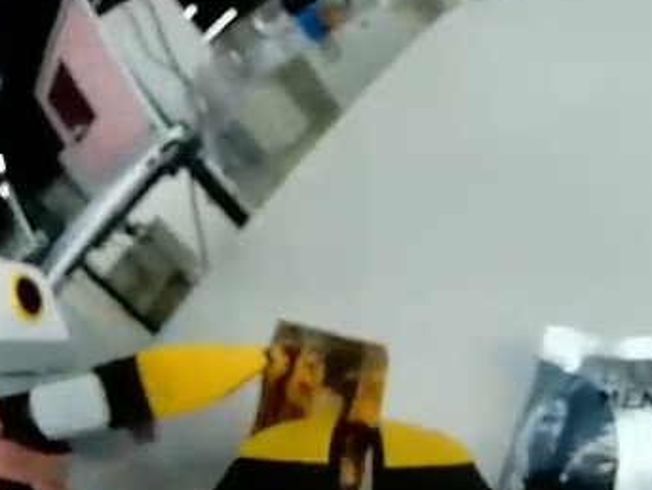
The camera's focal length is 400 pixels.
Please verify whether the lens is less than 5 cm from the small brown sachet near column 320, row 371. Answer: no
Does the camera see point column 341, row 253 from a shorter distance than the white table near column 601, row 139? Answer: no
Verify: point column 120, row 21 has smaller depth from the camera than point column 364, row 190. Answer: no
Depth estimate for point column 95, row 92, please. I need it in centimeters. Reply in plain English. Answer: 45.7 cm, roughly.
